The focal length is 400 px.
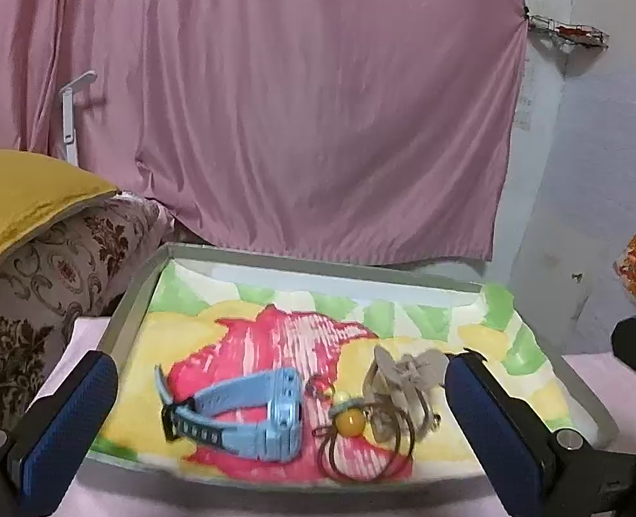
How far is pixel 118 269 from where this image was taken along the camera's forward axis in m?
0.758

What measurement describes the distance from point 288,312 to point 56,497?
0.958ft

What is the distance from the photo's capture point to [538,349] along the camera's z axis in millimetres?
324

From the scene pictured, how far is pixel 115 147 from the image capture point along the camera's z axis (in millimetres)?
1185

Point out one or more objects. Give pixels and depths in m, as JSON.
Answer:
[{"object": "blue watch", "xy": [250, 413], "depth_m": 0.209}, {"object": "yellow bead", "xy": [346, 423], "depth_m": 0.225}, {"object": "shallow grey tray", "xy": [125, 310], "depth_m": 0.255}, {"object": "pink curtain", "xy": [224, 53], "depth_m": 1.106}]

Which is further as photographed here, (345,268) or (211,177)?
(211,177)

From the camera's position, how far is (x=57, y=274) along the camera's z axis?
53.3cm

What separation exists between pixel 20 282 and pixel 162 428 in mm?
432

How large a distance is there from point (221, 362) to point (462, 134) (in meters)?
1.266

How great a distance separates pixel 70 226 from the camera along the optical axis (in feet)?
2.101

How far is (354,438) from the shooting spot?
8.92 inches

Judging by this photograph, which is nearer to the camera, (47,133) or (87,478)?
(87,478)

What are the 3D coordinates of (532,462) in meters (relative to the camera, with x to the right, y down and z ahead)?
(0.045, 0.042, 0.065)

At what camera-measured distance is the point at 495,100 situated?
1232 millimetres

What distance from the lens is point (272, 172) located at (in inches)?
50.60

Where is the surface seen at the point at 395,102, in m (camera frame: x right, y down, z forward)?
(0.259, -0.500, 1.195)

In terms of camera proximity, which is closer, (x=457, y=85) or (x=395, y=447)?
(x=395, y=447)

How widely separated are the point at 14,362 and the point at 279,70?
1078 millimetres
